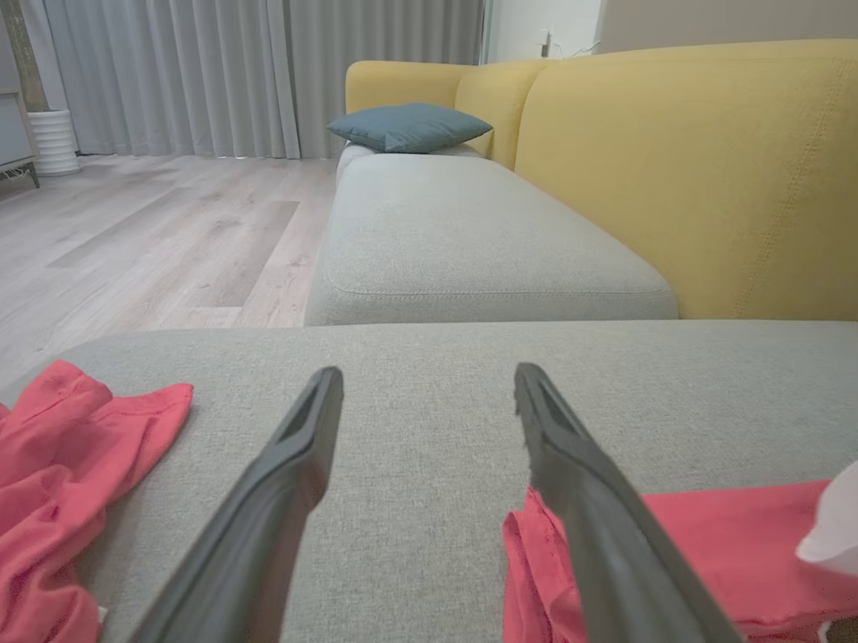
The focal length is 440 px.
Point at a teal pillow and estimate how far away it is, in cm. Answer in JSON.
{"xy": [416, 128], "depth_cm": 156.7}
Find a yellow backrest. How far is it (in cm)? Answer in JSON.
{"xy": [730, 150], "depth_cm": 61.0}
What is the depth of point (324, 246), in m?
0.75
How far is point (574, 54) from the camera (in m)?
1.75
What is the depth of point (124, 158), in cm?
316.2
